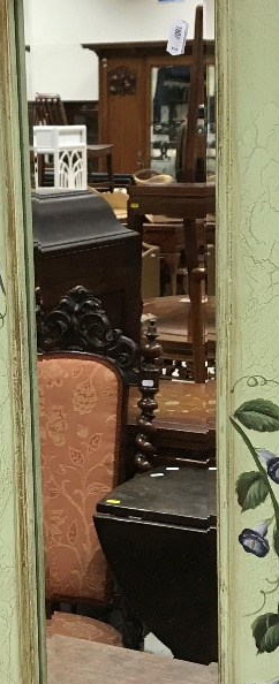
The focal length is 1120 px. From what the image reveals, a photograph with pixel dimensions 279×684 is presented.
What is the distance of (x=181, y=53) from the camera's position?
1.12 metres

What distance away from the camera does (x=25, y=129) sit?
1.22 metres

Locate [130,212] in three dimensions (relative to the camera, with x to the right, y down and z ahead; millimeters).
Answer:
(-10, -143, 1231)

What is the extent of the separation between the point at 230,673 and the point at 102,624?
210 millimetres

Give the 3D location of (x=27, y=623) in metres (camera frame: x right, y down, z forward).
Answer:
(-0.13, 0.33, 1.36)

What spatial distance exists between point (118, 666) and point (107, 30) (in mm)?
753

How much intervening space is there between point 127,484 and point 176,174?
396 millimetres

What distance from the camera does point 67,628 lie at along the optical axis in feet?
4.60

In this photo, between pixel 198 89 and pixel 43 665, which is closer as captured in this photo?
pixel 198 89

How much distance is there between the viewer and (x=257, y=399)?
1157mm

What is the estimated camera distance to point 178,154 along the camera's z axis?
1160mm

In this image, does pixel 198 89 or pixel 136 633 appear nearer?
pixel 198 89

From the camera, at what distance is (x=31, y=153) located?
48.6 inches

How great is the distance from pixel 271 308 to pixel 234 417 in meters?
0.12

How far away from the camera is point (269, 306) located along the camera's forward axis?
1.13 meters

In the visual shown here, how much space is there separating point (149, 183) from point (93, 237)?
110 mm

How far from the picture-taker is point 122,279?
1272mm

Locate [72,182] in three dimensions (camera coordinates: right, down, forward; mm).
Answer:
(-75, -177, 1235)

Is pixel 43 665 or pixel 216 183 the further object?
pixel 43 665

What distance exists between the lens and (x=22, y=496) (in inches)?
52.1

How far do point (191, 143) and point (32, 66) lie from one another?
0.20 m
